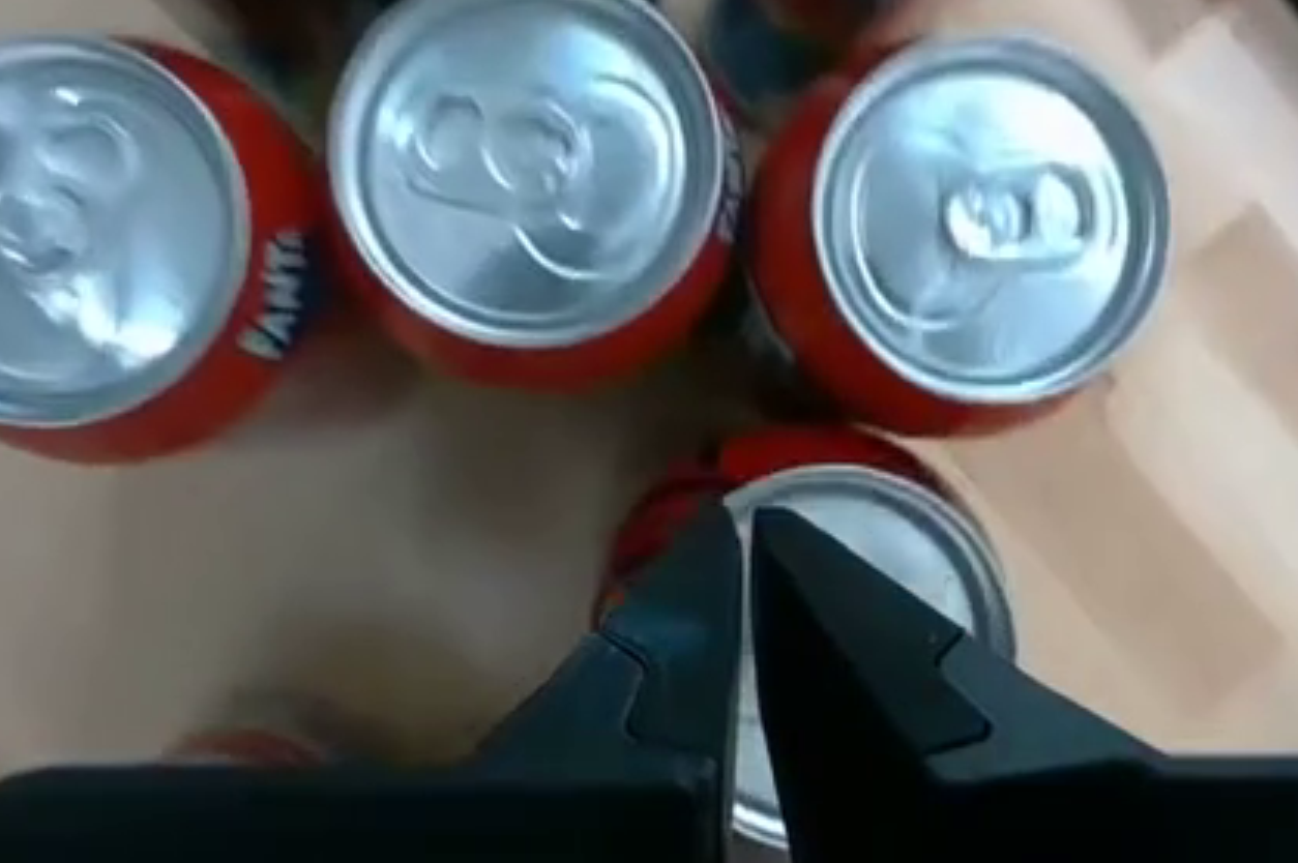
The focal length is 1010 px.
The range from the camera to the red canned beverage at column 961, row 218 is 15 cm.
Width-wise, the red canned beverage at column 961, row 218 comes in at 6 cm.
